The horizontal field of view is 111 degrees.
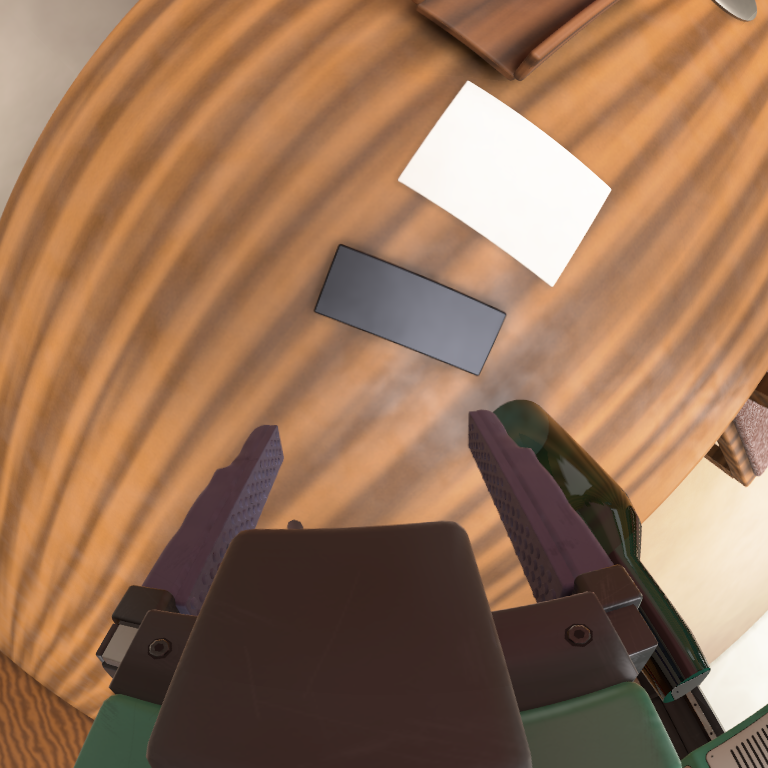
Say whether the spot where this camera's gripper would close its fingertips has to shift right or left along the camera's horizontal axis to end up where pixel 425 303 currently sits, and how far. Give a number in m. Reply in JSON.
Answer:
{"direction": "right", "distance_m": 0.033}

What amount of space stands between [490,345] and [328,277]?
0.412 feet

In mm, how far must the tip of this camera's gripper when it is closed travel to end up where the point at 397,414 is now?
141

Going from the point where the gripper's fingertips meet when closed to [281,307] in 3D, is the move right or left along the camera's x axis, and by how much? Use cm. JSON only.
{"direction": "left", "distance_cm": 7.1}

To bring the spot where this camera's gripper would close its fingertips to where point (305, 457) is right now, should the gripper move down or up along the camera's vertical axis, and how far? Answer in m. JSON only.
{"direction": "down", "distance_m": 0.038}

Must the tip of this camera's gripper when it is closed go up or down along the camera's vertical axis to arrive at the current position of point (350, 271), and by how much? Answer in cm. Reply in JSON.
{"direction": "up", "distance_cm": 9.9}

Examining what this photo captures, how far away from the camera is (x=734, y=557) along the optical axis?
146.5 centimetres

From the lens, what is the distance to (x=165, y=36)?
8.03 inches

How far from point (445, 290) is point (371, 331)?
5.9 cm

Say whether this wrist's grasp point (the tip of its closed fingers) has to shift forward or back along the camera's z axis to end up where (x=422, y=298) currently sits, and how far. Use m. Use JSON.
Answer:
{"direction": "forward", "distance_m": 0.103}

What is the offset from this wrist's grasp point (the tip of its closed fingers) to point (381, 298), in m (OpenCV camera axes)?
(0.003, -0.081, 0.102)

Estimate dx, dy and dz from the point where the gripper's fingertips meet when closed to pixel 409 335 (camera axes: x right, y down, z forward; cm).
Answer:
(2.2, -5.6, 11.0)

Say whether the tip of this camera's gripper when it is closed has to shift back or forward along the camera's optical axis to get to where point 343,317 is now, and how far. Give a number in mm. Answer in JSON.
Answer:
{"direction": "forward", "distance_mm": 106}

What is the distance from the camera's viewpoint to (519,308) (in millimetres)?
283

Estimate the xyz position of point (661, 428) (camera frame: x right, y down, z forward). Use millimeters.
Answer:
(270, 43, 318)

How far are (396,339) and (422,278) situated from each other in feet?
0.153

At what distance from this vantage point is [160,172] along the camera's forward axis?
244mm

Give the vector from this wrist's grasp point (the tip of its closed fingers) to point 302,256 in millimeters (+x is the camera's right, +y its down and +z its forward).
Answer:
(-54, -113, 103)

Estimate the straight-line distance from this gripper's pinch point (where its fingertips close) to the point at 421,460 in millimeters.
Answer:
162

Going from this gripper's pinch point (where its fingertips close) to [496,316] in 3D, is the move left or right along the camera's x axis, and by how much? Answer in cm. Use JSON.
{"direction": "right", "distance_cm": 8.5}
